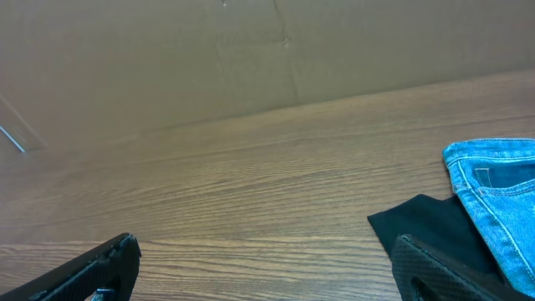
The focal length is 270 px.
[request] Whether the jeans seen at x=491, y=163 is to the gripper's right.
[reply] Yep
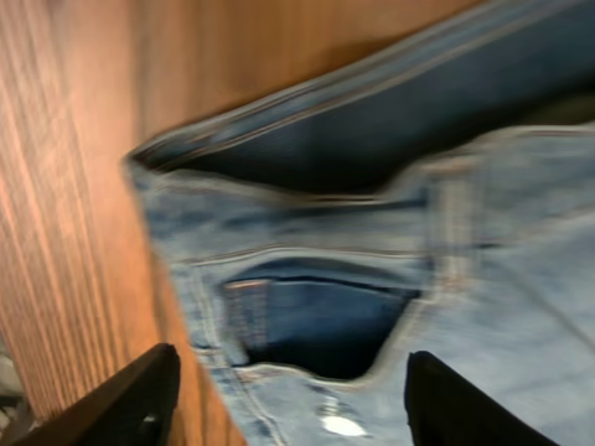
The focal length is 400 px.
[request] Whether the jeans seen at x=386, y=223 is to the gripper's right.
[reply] Yep
